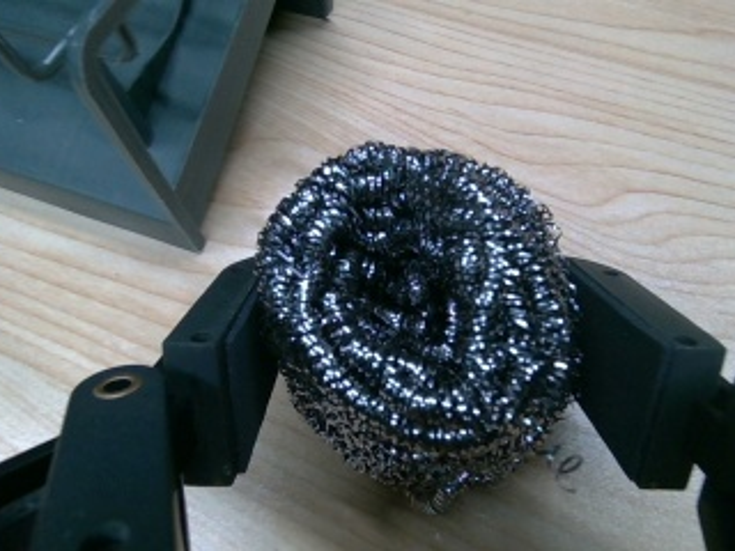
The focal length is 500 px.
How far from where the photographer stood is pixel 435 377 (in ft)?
0.219

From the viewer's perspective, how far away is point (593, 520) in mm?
100

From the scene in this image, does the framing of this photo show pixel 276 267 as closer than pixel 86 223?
Yes

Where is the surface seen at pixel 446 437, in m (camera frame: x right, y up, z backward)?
(0.010, -0.021, -0.065)

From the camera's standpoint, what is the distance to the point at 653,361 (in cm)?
6.7

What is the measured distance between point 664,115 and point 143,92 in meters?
0.139

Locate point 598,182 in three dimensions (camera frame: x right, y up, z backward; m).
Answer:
(0.062, 0.025, -0.132)

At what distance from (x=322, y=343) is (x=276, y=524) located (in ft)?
0.177

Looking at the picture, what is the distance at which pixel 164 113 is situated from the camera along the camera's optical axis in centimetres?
12.0

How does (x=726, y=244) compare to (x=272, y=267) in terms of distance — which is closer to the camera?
(x=272, y=267)

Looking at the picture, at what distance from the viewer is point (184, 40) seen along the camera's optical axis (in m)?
0.123

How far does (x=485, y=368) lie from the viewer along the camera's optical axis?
6.7 centimetres

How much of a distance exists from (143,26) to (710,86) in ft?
0.514

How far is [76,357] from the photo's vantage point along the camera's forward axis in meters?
0.121

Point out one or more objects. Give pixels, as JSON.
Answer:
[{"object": "steel wool scrubber", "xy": [419, 311]}]

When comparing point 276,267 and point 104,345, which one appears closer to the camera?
point 276,267

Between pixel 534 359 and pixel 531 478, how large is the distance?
5.0 cm

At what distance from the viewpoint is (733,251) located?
12.1 centimetres
